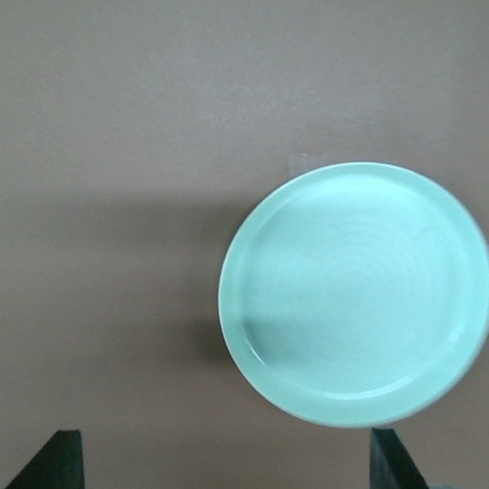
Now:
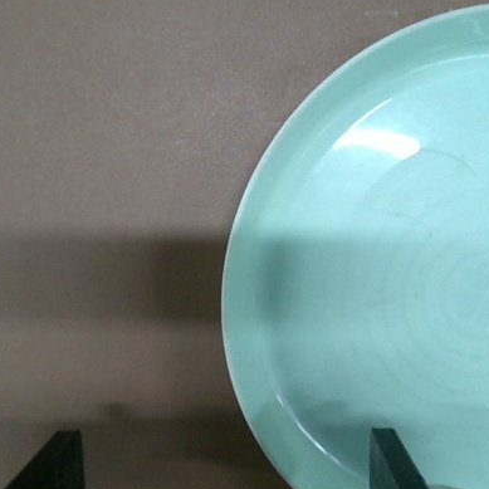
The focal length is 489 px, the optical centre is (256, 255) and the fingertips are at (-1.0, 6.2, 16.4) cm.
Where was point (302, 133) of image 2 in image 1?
[259, 218]
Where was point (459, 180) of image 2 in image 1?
[337, 238]
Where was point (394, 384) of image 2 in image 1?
[303, 334]
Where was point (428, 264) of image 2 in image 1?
[321, 279]
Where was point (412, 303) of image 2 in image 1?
[314, 298]
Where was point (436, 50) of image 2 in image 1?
[325, 178]
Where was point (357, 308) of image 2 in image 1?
[286, 300]
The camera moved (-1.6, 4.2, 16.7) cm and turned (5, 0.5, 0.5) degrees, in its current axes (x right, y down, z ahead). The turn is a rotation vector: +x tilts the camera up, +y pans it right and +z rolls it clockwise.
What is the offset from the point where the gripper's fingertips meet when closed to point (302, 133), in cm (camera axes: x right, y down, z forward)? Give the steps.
In image 1: (259, 218)
Lens distortion: small
Without the rotation = (259, 218) rotated by (-5, -0.5, -0.5) degrees = (255, 261)
Parallax in y = 261 - 133 = 128 px
Pixels from centre = 261 - 255 = 6 px
Depth = (focal length * move down - pixels from centre * move ahead) / parallax = (489 * 4.2 - 6 * 16.7) / 128 = (2053.8 - 100.2) / 128 = 1953.6 / 128 = 15.3 cm
Right of the camera = (x - centre x) * depth / focal length = (302 - 256) * 15.3 / 489 = 1.4 cm
Down from the camera = (y - centre y) * depth / focal length = (133 - 255) * 15.3 / 489 = -3.8 cm
Offset = (right, down, depth) - fingertips = (1.4, -3.8, 15.3) - (-1.0, 6.2, 16.4) = (2.4, -10.0, -1.1) cm
If I closed now, would that point be between the fingertips? no
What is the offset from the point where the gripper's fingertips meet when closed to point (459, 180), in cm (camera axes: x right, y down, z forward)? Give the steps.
In image 1: (337, 238)
Lens distortion: small
Without the rotation = (337, 238) rotated by (-5, -0.5, -0.5) degrees = (333, 280)
Parallax in x = 333 - 459 = -126 px
Pixels from centre = 333 - 256 = 77 px
Depth = (focal length * move right - pixels from centre * move ahead) / parallax = (489 * (-1.6) - 77 * 16.7) / (-126) = (-782.4 - 1285.9) / (-126) = -2068.3 / (-126) = 16.4 cm
Right of the camera = (x - centre x) * depth / focal length = (459 - 256) * 16.4 / 489 = 6.8 cm
Down from the camera = (y - centre y) * depth / focal length = (180 - 255) * 16.4 / 489 = -2.5 cm
Offset = (right, down, depth) - fingertips = (6.8, -2.5, 16.4) - (-1.0, 6.2, 16.4) = (7.8, -8.7, 0.0) cm
If I closed now, would that point be between the fingertips? no
